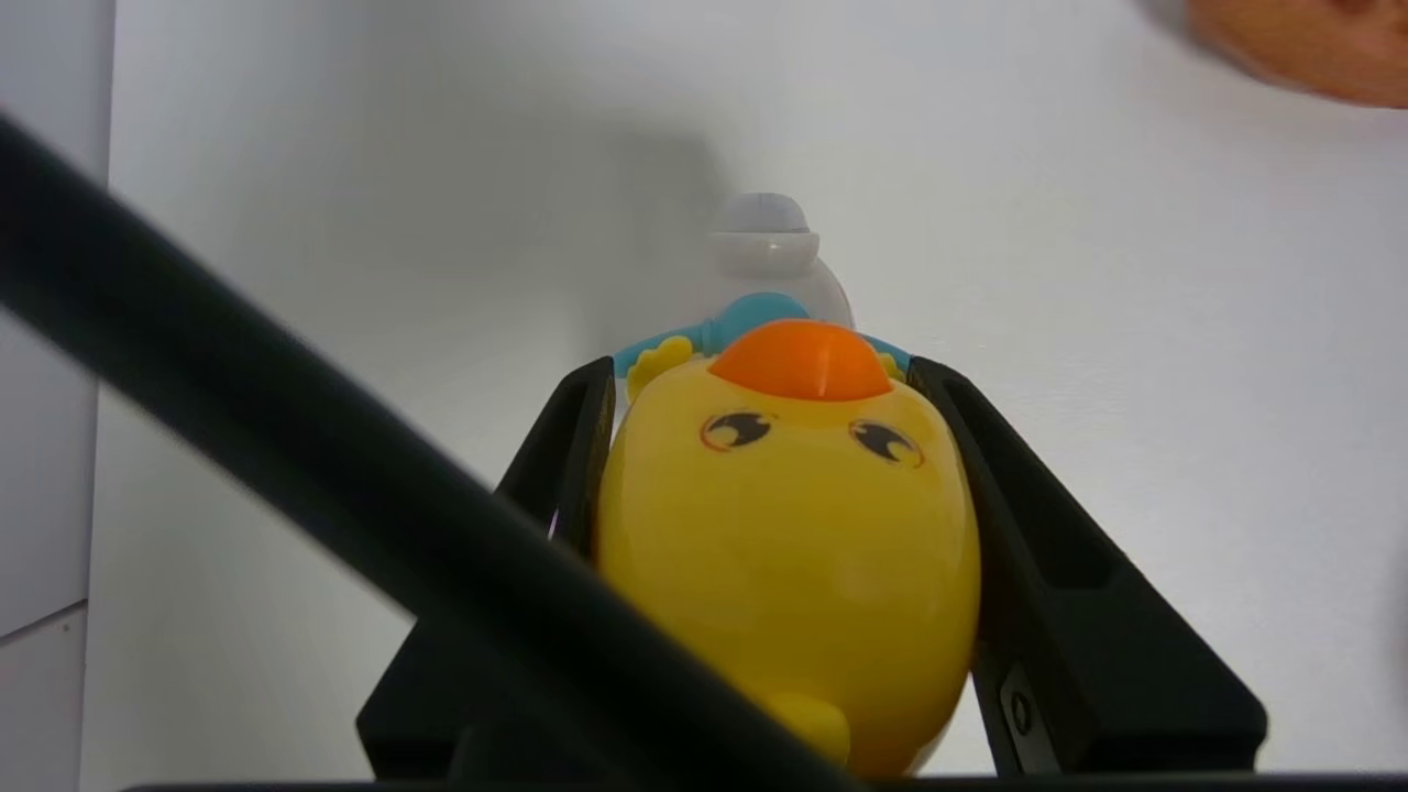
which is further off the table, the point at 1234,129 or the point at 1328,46 The point at 1328,46.
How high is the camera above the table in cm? Around 22.0 cm.
